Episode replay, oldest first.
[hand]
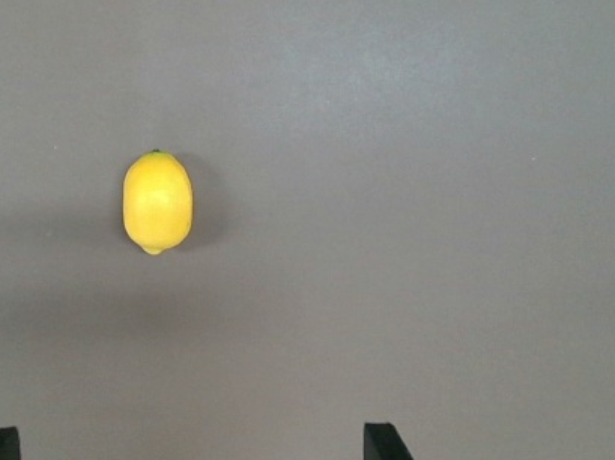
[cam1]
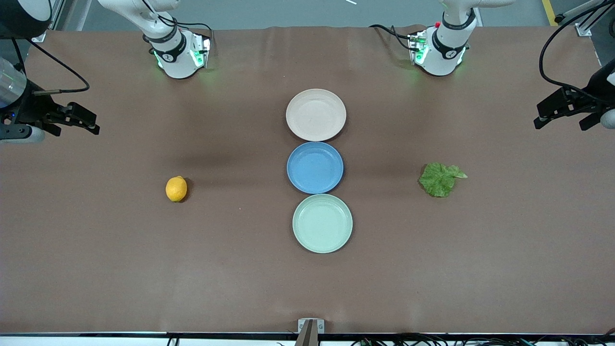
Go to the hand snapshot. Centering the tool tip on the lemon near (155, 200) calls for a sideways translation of 49 mm left.
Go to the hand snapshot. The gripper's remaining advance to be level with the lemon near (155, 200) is 332 mm.
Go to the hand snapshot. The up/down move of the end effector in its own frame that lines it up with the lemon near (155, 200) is 41 mm up.
